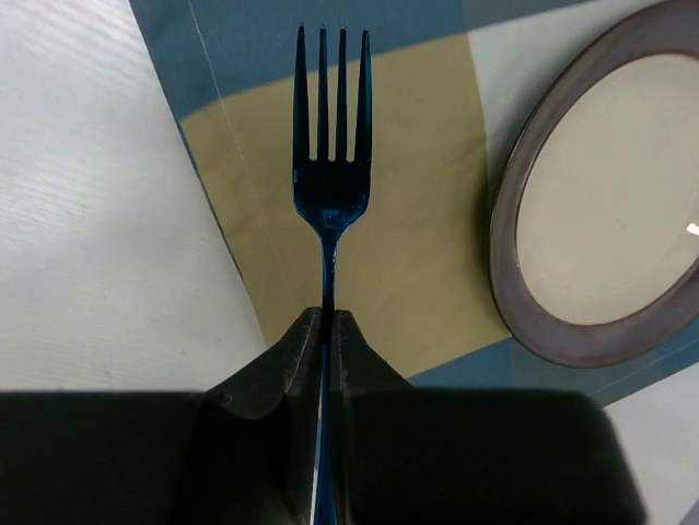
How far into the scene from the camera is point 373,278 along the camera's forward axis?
249 millimetres

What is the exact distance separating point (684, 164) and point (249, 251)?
28.4 centimetres

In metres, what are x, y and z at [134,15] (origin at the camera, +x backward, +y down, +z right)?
(-0.175, -0.102, -0.089)

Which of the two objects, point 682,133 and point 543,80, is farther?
point 682,133

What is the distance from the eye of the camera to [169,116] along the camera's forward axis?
19.2 cm

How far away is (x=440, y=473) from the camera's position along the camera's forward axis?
3.0cm

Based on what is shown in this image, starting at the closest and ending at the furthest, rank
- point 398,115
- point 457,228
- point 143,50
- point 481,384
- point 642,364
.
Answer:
point 143,50 < point 398,115 < point 457,228 < point 481,384 < point 642,364

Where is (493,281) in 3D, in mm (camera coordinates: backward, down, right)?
(-250, 11, 84)

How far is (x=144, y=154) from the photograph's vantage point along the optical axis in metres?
0.194

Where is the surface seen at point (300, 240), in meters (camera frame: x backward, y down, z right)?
(-0.228, -0.012, -0.026)

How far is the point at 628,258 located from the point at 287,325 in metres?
0.240

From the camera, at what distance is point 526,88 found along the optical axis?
0.235 meters

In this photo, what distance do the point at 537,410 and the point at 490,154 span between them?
0.230 metres

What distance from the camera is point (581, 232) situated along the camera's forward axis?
10.94 inches

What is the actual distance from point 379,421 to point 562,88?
23.5 centimetres

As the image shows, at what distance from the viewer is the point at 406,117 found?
221 mm

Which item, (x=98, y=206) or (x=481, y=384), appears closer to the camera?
(x=98, y=206)

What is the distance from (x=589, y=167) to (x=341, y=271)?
16.4 cm

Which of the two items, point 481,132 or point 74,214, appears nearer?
point 74,214

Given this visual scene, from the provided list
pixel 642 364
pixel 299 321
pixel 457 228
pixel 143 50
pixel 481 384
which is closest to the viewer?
pixel 299 321

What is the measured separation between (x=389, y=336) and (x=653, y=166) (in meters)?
0.201

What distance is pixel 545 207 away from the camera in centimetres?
26.2

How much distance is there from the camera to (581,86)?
0.224 meters
